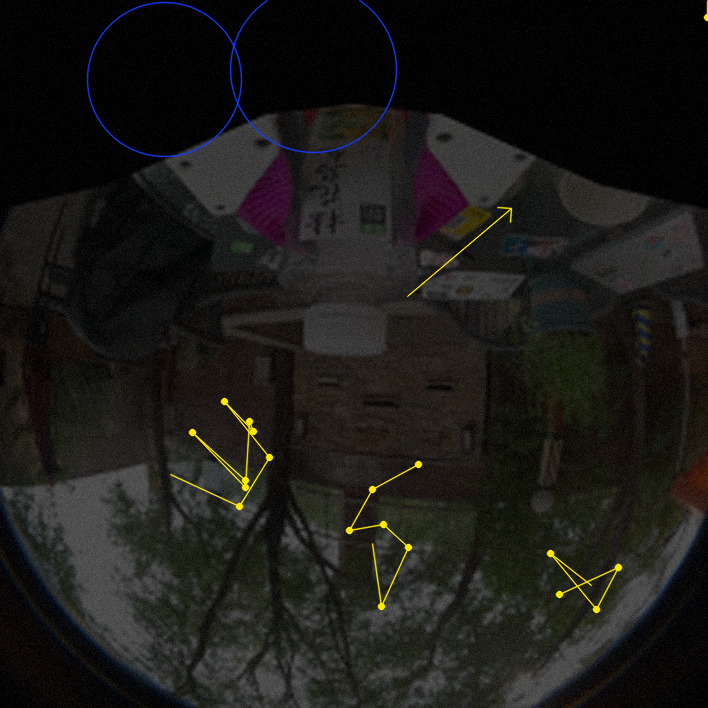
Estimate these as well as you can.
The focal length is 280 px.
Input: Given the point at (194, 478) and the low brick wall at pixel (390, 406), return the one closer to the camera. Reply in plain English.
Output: The low brick wall at pixel (390, 406) is closer to the camera.
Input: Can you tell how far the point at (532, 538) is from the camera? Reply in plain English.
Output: Close to 6.6 ft.
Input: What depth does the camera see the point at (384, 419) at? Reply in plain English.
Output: Depth: 11.7 ft.
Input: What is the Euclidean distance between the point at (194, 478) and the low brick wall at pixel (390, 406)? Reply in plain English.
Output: Looks like 13.9 ft.
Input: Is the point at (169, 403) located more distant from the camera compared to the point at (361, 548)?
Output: Yes
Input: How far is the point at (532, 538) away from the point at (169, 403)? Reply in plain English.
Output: About 18.5 ft apart.
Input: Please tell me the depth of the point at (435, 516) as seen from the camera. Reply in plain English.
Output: The depth is 10.2 ft.
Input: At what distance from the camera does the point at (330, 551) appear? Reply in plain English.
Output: 11.4 ft, roughly.
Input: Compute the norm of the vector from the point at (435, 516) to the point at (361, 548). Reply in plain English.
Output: approx 3.9 ft
